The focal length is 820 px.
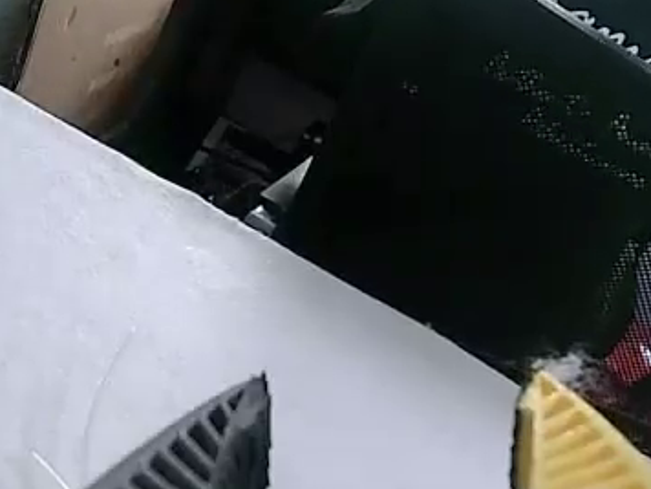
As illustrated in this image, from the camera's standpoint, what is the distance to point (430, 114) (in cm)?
72.6

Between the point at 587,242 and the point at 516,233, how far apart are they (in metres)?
0.062

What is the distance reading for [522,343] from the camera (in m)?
0.797

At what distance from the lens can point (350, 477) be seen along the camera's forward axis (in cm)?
42.9

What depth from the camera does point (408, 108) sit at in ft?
2.399

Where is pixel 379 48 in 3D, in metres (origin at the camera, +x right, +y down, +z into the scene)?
(0.047, -0.171, 0.715)

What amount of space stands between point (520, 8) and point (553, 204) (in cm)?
17.4

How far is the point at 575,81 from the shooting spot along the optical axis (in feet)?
2.198

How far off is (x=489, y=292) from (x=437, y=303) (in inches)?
2.05

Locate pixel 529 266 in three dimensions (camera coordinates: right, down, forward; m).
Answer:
(0.188, 0.020, 0.759)

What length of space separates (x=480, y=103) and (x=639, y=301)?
231 mm

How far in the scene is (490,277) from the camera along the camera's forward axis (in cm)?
77.8

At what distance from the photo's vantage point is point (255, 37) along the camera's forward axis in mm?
2052

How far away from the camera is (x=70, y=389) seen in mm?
384

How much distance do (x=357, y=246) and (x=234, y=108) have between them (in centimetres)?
140.2

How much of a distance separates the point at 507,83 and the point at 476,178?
0.093 m

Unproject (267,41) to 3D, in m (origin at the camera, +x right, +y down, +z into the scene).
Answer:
(-0.143, -0.505, 2.042)

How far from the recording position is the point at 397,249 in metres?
0.794
